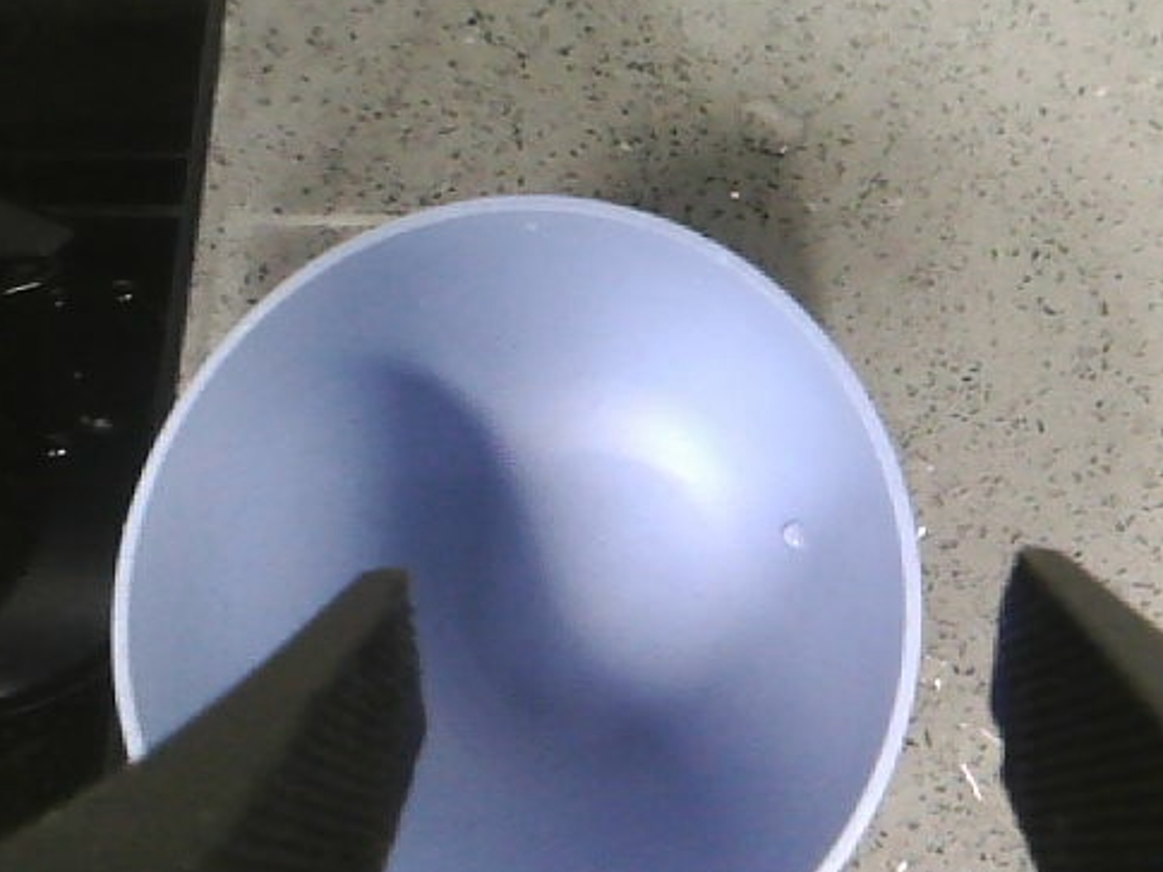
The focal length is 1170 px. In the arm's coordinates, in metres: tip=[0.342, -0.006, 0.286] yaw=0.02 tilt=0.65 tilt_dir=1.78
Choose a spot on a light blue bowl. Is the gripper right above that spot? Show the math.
Light blue bowl: at (550, 406)
Going straight down, the gripper lands at: (809, 652)
Error right in the picture ≈ -0.060 m
Error up in the picture ≈ 0.057 m
Picture right, in the arm's axes = (cos(yaw), sin(yaw)) = (cos(0.02), sin(0.02)) = (1.000, 0.020)
Picture up, in the arm's axes = (-sin(yaw), cos(yaw)) = (-0.020, 1.000)
Move = error right · picture right + error up · picture up = -0.060 · (1.000, 0.020) + 0.057 · (-0.020, 1.000) = (-0.061, 0.056) m
Goal = tip + move = (0.342, -0.006) + (-0.061, 0.056) = (0.281, 0.050) m
Length of the move = √((-0.061)² + 0.056²) = 0.083 m
Lined up (within 0.02 m)? 0.083 ≥ 0.02, so no
